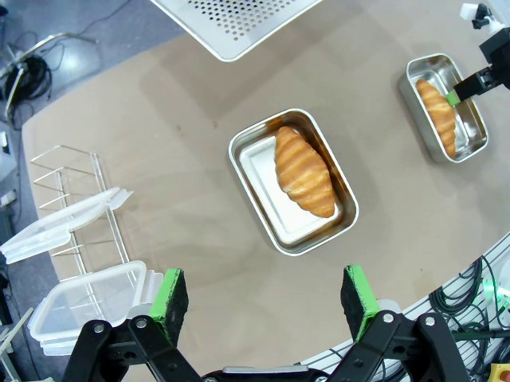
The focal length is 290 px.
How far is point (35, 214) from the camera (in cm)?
132.7
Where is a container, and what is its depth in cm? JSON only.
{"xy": [296, 231], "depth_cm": 42.7}
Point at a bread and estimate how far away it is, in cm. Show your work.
Location: (301, 170)
Endpoints: (276, 146), (334, 207)
Apparent size = sqrt((334 - 276)**2 + (207 - 146)**2) = 84 px
Real size ~ 12.1 cm
Distance from the camera = focal length * real size / apparent size = 290 * 12.1 / 84 = 41.8 cm
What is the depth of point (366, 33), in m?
0.455
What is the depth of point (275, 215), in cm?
42.8
